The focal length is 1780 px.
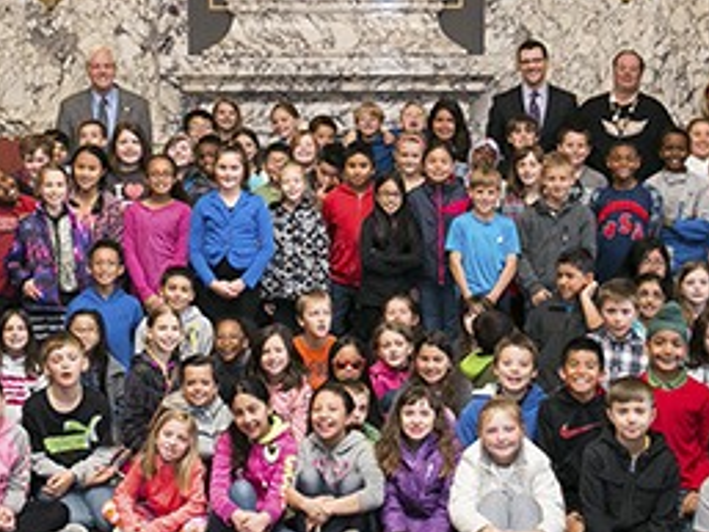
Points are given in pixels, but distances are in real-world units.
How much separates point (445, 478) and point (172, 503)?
1.21m

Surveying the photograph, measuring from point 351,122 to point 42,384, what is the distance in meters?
5.26

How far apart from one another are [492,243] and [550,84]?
9.08 ft

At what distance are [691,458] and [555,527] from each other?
0.95 meters

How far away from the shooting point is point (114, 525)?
308 inches

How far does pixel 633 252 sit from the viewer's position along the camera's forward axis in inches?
368

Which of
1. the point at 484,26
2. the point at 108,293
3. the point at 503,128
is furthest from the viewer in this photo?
the point at 484,26

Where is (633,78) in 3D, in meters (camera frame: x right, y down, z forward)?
(1.69, -1.14, 10.86)

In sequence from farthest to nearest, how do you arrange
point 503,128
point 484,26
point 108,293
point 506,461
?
point 484,26, point 503,128, point 108,293, point 506,461

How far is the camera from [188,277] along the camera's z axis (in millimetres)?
8907

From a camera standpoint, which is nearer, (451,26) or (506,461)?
(506,461)

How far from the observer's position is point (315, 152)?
10517 millimetres

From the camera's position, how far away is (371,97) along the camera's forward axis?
13059 mm

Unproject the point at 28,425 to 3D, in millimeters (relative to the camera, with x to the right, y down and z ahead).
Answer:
(-1497, 736, 8153)

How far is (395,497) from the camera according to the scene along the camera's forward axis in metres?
7.51

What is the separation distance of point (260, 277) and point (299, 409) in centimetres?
162

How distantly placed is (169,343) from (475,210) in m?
1.90

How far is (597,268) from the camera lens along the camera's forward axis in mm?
9898

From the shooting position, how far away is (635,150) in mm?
9976

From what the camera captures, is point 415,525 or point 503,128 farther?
point 503,128

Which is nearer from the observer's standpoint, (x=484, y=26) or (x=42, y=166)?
(x=42, y=166)

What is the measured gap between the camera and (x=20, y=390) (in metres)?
8.41

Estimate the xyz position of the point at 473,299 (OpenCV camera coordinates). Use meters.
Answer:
(0.62, 0.17, 9.38)
